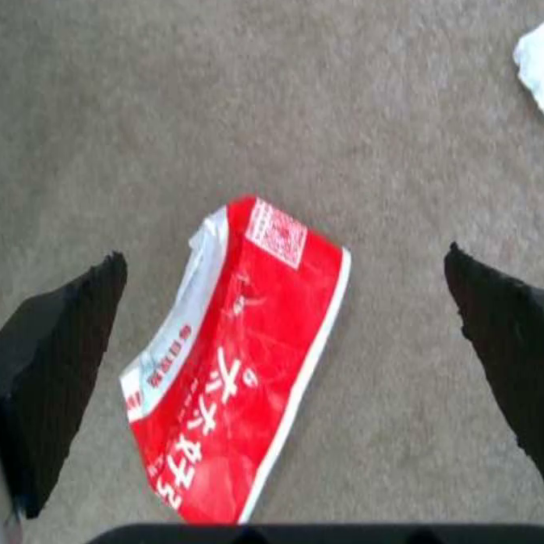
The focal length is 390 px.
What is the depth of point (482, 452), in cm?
25.2
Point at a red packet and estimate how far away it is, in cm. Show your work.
Pixel: (213, 391)
Edges: (159, 329), (301, 396)
Apparent size = sqrt((301 - 159)^2 + (396 - 329)^2) = 157 px
Real size: about 9.5 cm
Depth = focal length * real size / apparent size = 390 * 9.5 / 157 = 23.6 cm
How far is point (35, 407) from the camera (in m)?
0.076
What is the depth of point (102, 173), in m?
0.294
